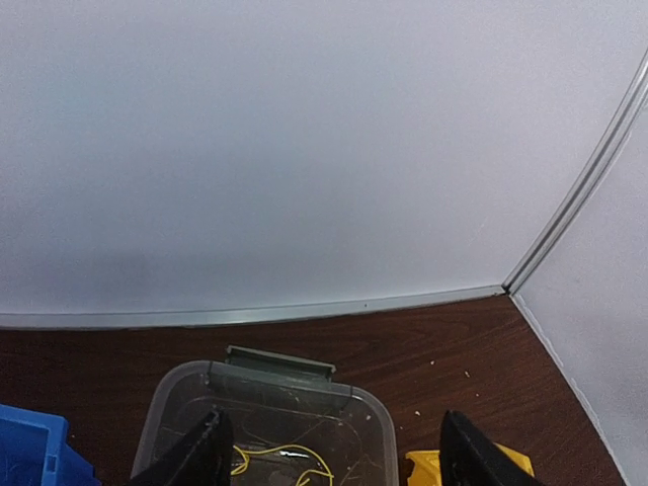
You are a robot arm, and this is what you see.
What is the distance between the camera and the point at (439, 261)? Round it. Don't use digits. Answer: fifty-two centimetres
Please determine whether the point at (325, 176) is closer to the camera than the point at (46, 134). (Y/N) Answer: N
Need depth of the point at (239, 342) from the camera. Round it. Don't use digits. Answer: thirty-nine centimetres
